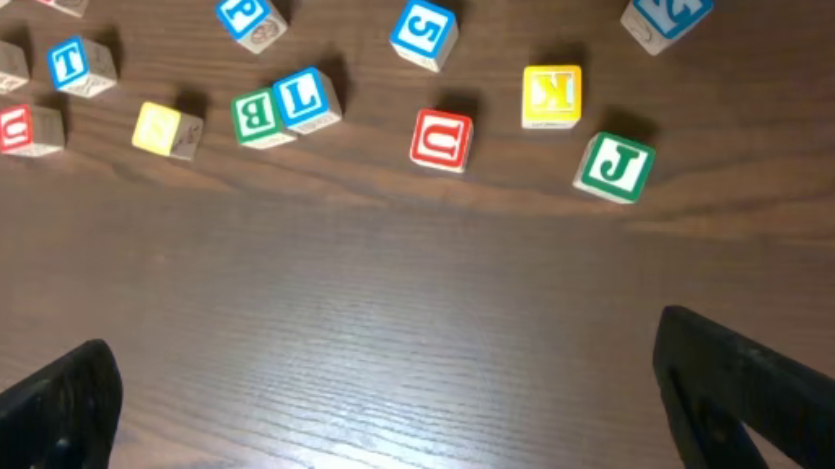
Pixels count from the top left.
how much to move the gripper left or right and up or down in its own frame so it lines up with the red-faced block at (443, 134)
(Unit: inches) right 1.6 in, down 1.3 in
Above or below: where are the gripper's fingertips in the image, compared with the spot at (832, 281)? below
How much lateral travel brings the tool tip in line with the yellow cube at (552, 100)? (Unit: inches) right 3.9 in
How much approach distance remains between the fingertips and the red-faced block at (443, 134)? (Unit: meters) 0.211 m
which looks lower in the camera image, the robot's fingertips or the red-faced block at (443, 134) the robot's fingertips
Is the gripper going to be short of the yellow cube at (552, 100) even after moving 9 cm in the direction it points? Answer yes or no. yes
